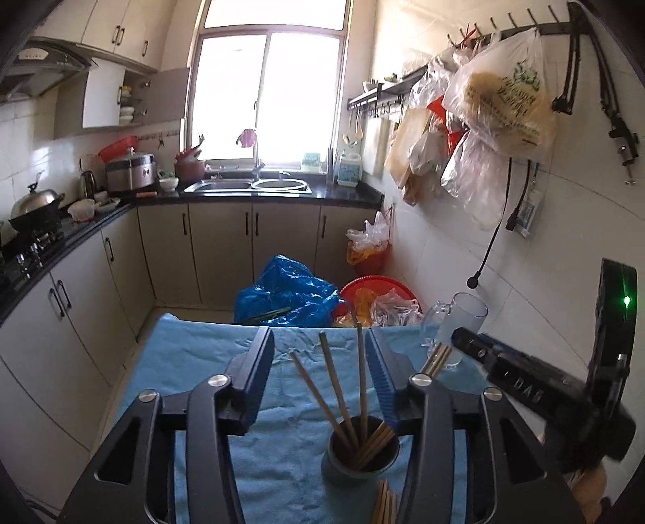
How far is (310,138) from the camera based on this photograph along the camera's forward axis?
1704mm

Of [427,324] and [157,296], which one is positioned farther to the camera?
[157,296]

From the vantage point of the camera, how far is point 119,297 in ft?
3.343

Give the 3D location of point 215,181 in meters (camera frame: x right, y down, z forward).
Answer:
(-0.738, -0.613, 1.548)

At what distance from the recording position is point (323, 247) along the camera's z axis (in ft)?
4.769

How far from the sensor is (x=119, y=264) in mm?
1014

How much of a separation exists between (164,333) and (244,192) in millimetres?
1029

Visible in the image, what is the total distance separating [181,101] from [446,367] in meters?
2.130

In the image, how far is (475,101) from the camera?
0.344 m

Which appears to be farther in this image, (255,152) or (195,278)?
(255,152)

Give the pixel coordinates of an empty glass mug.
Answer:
(455,322)

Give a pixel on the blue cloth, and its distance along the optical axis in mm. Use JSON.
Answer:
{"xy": [193, 362], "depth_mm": 402}

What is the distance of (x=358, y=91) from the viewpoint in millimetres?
1477

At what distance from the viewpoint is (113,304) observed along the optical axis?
95.7 cm

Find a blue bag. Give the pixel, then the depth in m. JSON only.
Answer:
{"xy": [286, 294], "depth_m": 0.851}

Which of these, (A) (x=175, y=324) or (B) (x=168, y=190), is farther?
(B) (x=168, y=190)

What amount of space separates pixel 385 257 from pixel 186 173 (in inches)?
54.47

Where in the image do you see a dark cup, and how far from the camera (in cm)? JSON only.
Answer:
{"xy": [363, 451], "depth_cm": 24.3}

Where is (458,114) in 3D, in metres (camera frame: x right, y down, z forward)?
(0.317, -0.355, 0.425)

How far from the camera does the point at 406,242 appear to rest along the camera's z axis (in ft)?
3.581

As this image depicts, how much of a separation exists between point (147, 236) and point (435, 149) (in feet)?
5.130
